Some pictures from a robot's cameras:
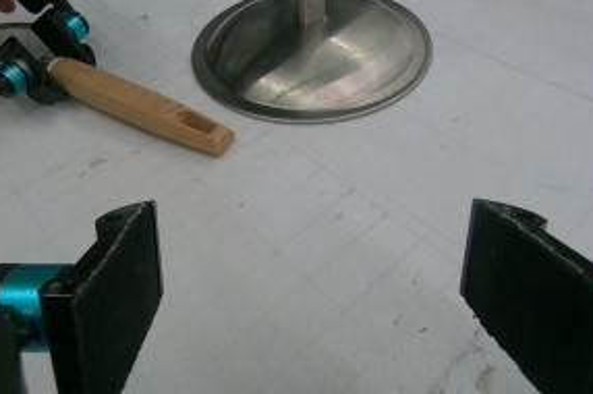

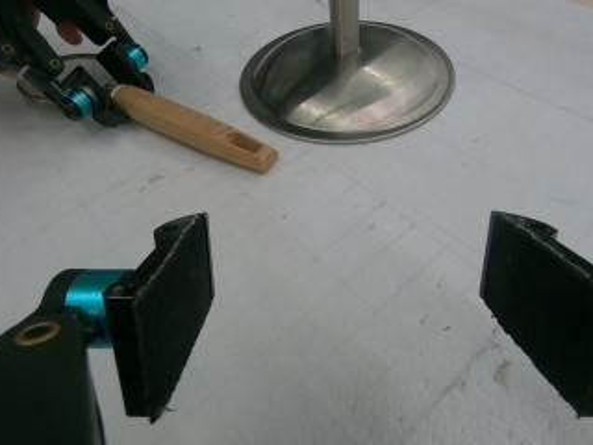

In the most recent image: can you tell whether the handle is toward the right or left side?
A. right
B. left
B.
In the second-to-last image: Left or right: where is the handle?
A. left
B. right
A.
